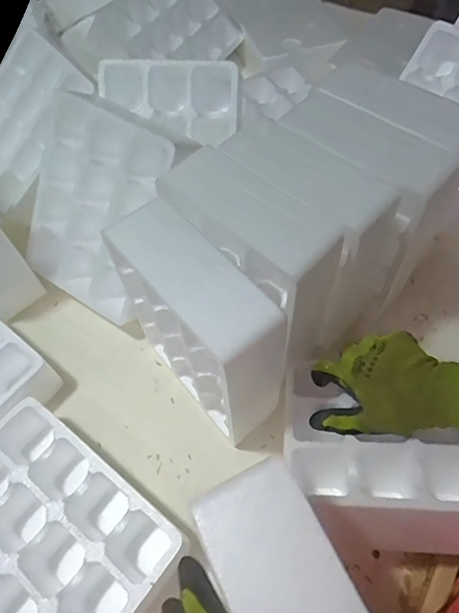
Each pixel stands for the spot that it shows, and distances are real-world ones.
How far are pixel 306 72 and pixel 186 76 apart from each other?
0.295 m

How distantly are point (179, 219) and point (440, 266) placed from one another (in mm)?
414

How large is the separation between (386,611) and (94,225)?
0.537 meters

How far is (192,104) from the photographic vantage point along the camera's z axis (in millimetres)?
602

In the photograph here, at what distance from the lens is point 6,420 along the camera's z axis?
50.8 centimetres

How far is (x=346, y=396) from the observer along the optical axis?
47.4cm

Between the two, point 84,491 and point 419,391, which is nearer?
point 419,391

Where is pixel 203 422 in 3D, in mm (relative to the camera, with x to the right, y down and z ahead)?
(-32, 143, 566)

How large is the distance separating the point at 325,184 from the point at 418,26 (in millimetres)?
516

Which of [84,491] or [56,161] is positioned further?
[56,161]

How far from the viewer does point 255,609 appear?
261 mm

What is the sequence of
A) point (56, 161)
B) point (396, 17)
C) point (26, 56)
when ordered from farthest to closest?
point (396, 17)
point (26, 56)
point (56, 161)

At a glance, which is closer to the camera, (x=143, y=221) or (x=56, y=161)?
(x=143, y=221)

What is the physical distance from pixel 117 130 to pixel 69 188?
0.352 ft

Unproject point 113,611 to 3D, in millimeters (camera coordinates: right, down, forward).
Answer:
(-116, 306, 461)

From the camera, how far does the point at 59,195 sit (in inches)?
23.30

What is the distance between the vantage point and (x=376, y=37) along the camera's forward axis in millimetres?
892

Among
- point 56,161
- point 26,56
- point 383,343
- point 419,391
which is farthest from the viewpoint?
point 26,56

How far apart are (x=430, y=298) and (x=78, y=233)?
1.602 ft

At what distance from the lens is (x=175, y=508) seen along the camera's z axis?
0.520m

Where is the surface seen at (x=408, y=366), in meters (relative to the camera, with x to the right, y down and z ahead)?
(0.165, 0.055, 0.422)

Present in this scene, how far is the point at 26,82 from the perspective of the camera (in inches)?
26.95

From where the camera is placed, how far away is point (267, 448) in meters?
0.547
